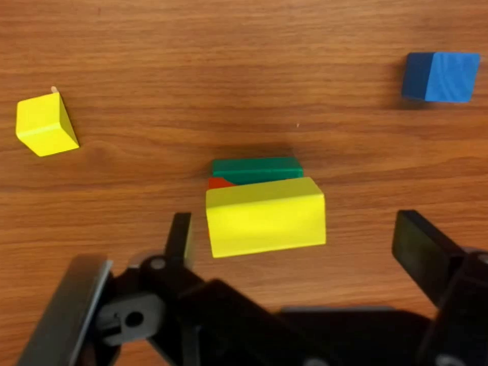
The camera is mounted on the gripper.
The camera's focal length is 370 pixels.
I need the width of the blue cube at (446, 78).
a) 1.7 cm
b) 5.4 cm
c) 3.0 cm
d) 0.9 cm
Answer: c)
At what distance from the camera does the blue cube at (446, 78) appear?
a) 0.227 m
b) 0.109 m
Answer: a)
